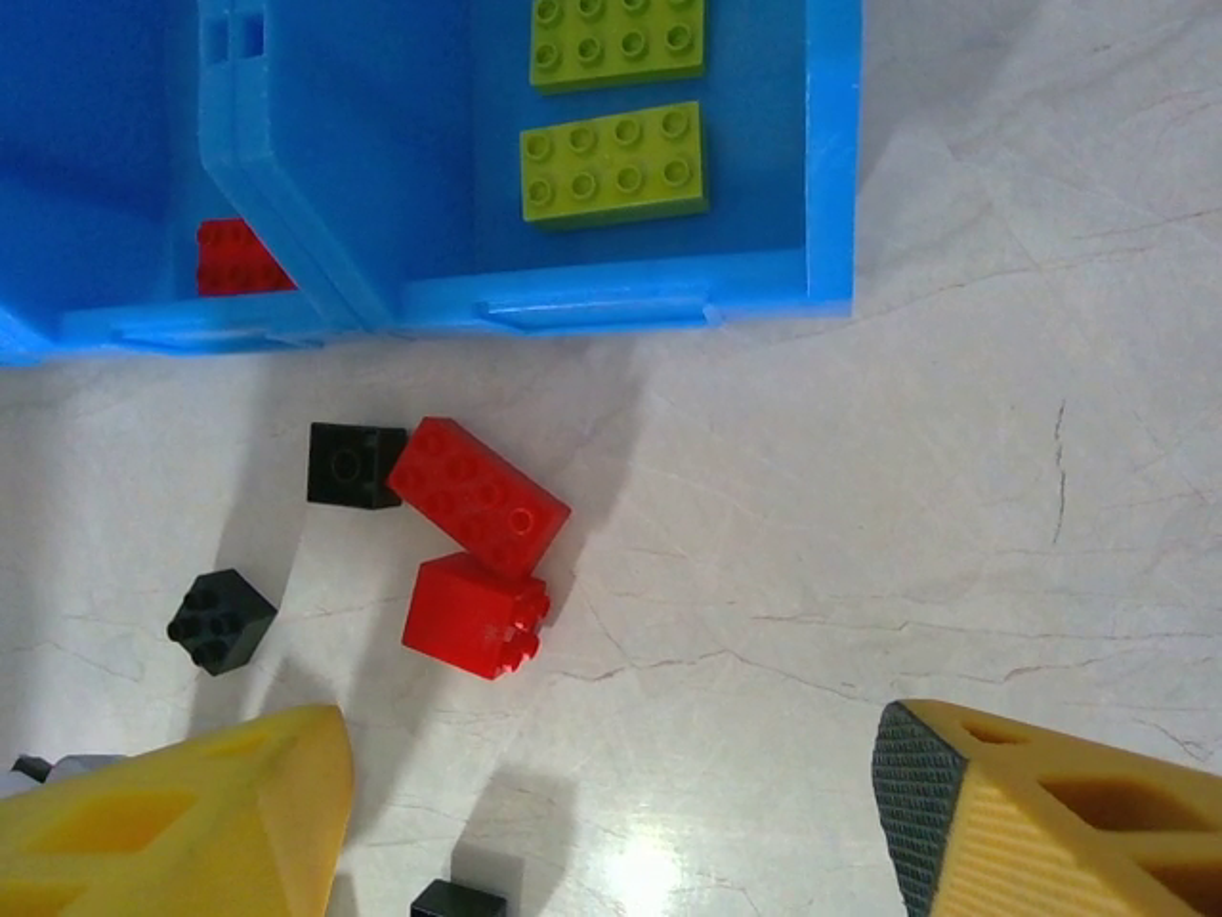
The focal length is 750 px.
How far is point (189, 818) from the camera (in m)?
0.065
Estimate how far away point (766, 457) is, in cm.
26.3
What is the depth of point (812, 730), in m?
0.260
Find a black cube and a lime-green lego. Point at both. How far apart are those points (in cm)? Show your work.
Black cube: pixel (354, 459), depth ~ 28.9 cm
Lime-green lego: pixel (587, 42), depth ~ 26.7 cm
Offset in the image plane ~ 17.4 cm
Depth offset = 28.9 - 26.7 = 2.2 cm
Straight-line distance = sqrt(offset in the image plane**2 + depth offset**2) = sqrt(17.4**2 + 2.2**2) = 17.5 cm
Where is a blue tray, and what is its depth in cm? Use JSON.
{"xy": [354, 128], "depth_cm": 22.2}
